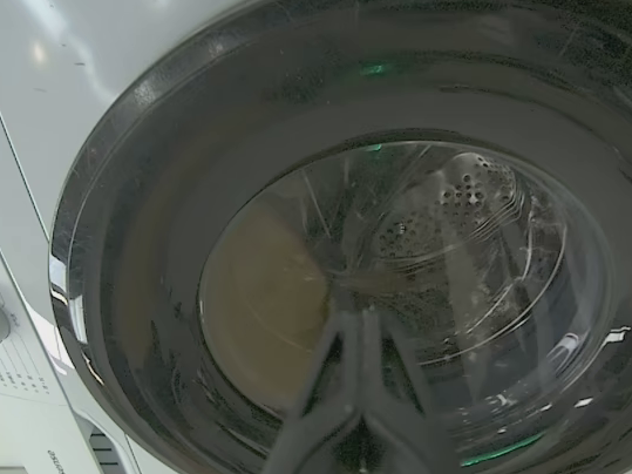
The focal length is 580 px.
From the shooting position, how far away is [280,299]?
465mm

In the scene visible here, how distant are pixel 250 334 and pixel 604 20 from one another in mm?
324

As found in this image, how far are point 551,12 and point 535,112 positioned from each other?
4.9cm

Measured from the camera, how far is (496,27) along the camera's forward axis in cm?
29.5

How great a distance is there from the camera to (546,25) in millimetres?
292

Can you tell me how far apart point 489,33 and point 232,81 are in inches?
5.25

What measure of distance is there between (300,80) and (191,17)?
0.240 ft

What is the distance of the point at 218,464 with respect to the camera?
488 mm

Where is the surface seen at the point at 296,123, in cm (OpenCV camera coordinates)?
(-1.1, -6.1, 32.6)

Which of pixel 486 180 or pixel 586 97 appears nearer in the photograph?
pixel 586 97

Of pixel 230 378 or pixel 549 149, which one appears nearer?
pixel 549 149

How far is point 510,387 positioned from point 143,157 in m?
0.37

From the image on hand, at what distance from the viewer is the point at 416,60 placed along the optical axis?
0.30 m

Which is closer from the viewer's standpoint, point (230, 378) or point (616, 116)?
point (616, 116)

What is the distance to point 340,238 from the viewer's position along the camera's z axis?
0.44m

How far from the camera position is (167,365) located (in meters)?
0.44

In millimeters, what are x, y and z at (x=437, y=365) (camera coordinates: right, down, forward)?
(110, 116, 512)

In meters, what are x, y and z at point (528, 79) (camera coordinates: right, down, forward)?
(0.110, -0.081, 0.303)

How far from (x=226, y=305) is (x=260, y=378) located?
3.36 inches

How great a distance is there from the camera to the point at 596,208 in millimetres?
352

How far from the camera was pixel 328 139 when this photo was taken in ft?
1.09
